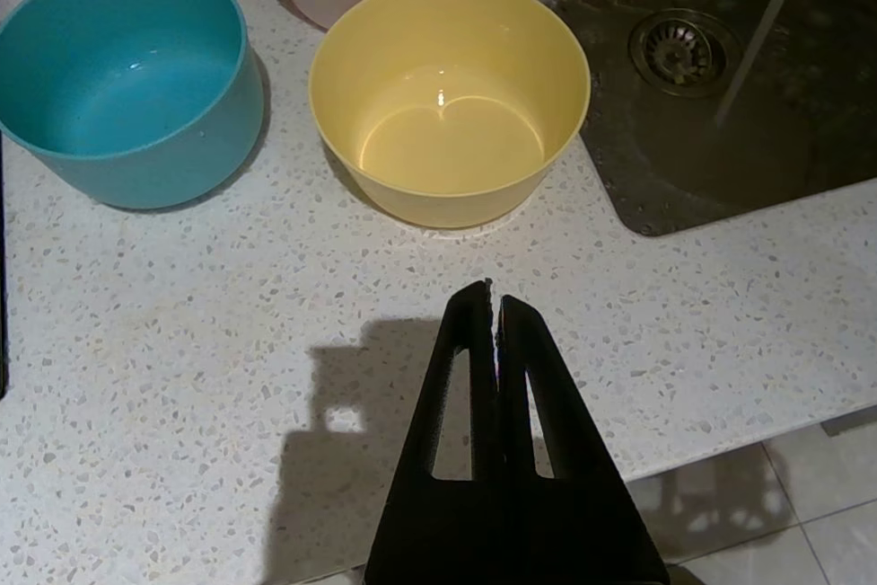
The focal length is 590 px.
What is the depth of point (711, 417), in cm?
25.3
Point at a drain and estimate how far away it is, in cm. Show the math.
Pixel: (683, 46)
Edges: (635, 28), (731, 76)
Span in the image = sqrt((731 - 635)^2 + (76 - 28)^2) = 107 px
True span: about 5.9 cm
Distance = focal length * true span / span in the image = 590 * 5.9 / 107 = 32.5 cm
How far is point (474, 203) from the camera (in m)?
0.258
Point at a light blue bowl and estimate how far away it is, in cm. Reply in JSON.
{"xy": [120, 82], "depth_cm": 31.2}
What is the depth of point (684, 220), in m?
0.287
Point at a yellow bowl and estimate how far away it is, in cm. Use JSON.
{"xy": [451, 77], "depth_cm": 31.1}
